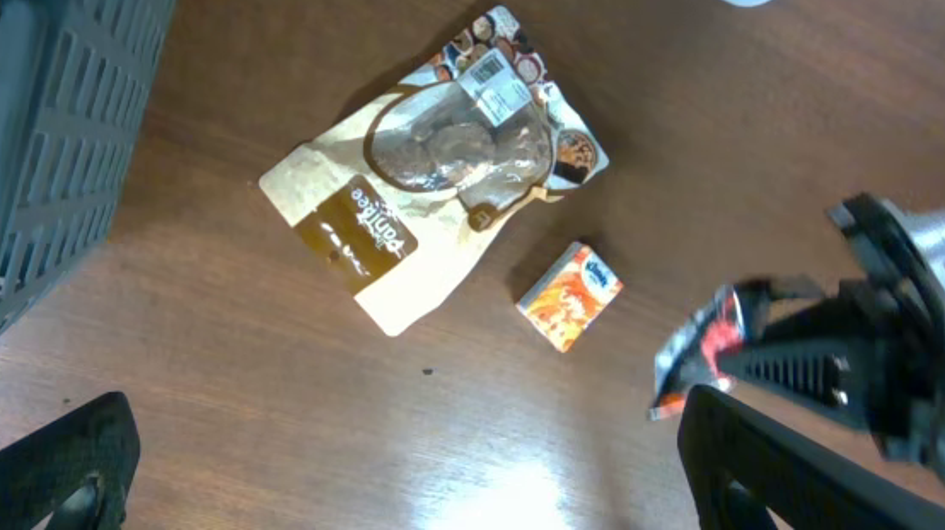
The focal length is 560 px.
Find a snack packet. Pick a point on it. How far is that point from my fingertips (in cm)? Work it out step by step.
Where the fingertips would meet: pixel (408, 420), depth ≈ 9.5 cm
Snack packet: pixel (398, 195), depth ≈ 40.8 cm
Forward = object depth - fingertip depth = 40.8 - 9.5 = 31.3 cm
Right of the fingertips ≈ -1.1 cm
Down from the fingertips ≈ -5.6 cm
Distance = √(forward² + right² + down²) = √(31.3² + (-1.1)² + (-5.6)²) = 31.8 cm
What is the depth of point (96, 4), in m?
0.195
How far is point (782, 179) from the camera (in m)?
0.506
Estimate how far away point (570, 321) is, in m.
0.444
